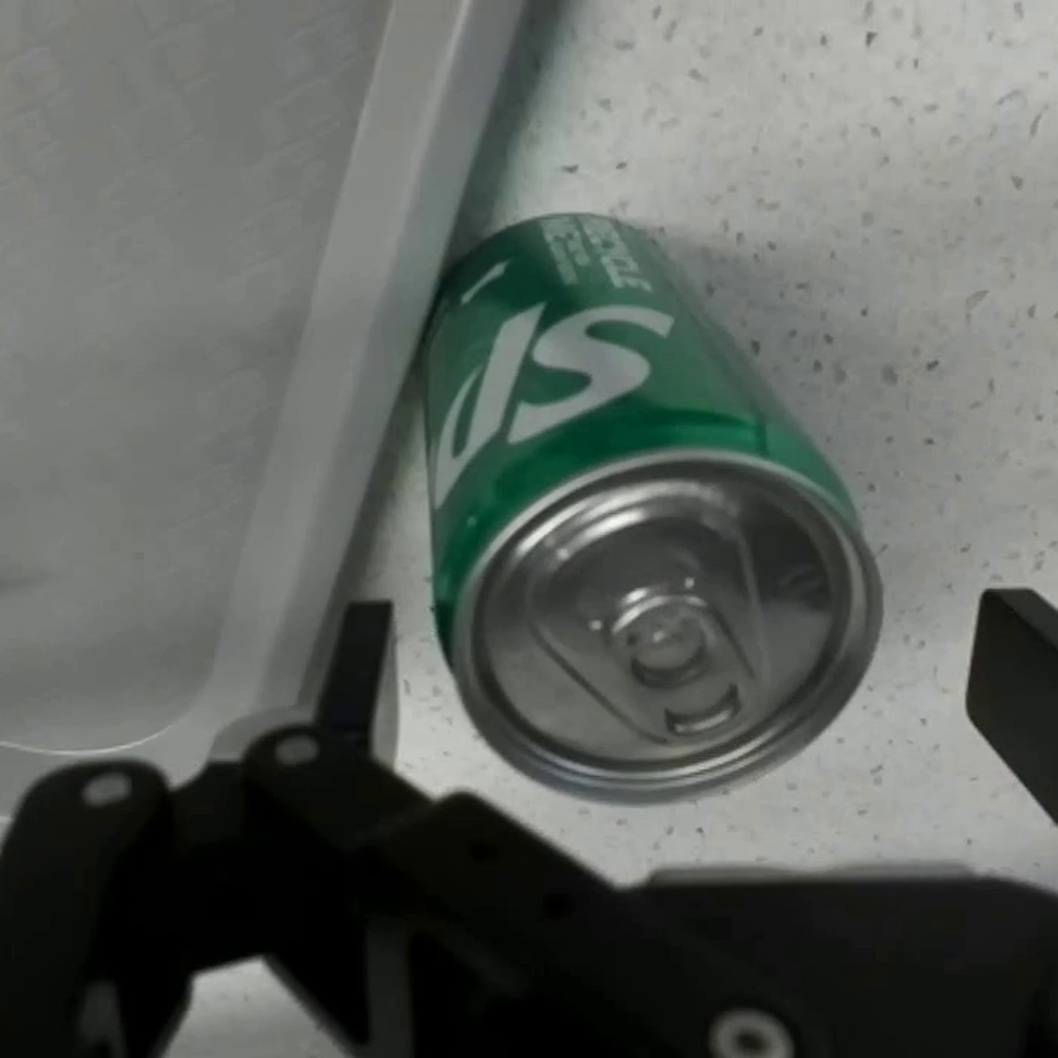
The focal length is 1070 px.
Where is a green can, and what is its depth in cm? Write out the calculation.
Location: (659, 607)
Edge pixels: (434, 570), (808, 438)
Span in pixels = √((808 - 434)² + (570 - 438)²) = 397 px
Physical span ≈ 4.9 cm
Depth = focal length · physical span / span in pixels = 1070 · 4.9 / 397 = 13.2 cm
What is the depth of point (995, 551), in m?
0.256
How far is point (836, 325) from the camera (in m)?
0.224
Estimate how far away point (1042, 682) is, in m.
0.138
